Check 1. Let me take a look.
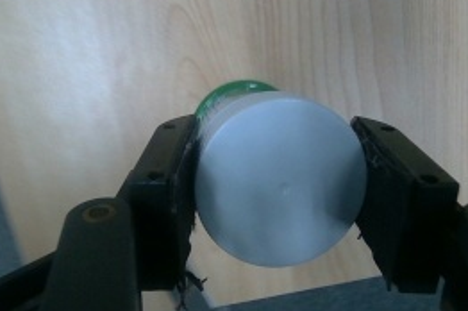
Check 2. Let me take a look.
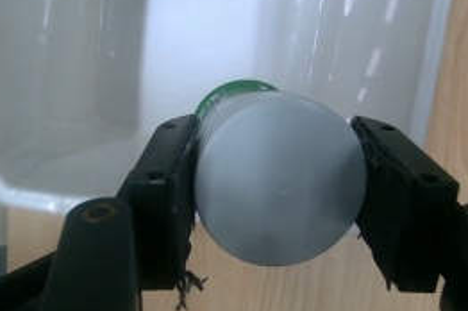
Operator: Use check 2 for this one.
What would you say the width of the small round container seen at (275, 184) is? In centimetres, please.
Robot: That'd be about 3.9 centimeters.
